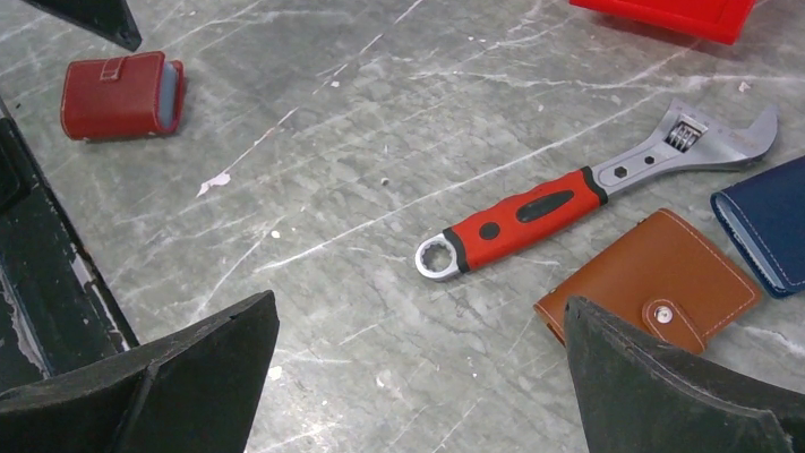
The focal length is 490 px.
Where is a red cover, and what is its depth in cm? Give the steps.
Location: (111, 86)
Opposite edges: (61, 103), (184, 90)
Apparent span = √((184 − 61)² + (103 − 90)²) = 124 px
True span ≈ 10.8 cm
Distance from the camera = focal length × true span / apparent span = 490 × 10.8 / 124 = 42.7 cm
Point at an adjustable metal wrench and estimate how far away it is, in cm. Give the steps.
Location: (692, 143)
Opposite edges: (423, 241), (775, 109)
Apparent span = √((775 − 423)² + (241 − 109)²) = 376 px
True span ≈ 24.7 cm
Distance from the camera = focal length × true span / apparent span = 490 × 24.7 / 376 = 32.2 cm
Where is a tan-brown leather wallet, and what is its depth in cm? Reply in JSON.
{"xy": [661, 279], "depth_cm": 28.9}
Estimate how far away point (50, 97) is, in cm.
50.6
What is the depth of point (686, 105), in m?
0.329
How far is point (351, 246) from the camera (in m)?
0.366
